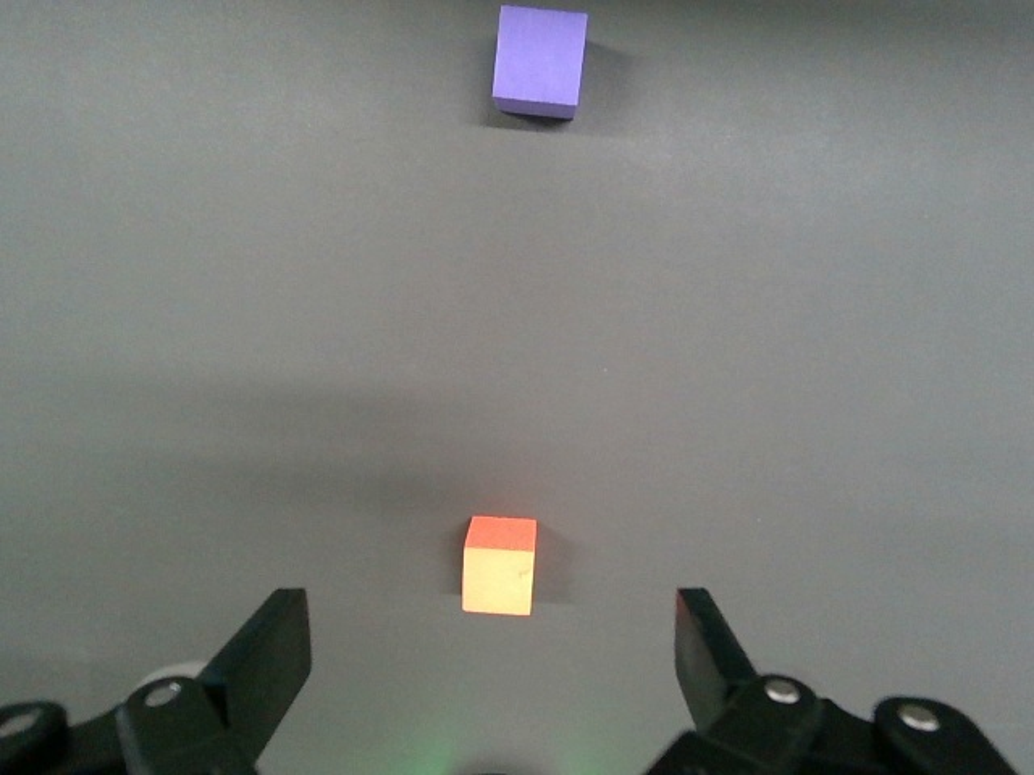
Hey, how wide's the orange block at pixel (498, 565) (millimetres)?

approx. 61 mm

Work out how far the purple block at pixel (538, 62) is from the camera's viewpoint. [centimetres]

approx. 44.1 cm

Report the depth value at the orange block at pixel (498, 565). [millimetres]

approx. 538 mm

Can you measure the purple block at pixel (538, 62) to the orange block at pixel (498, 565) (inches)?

approx. 15.7 in

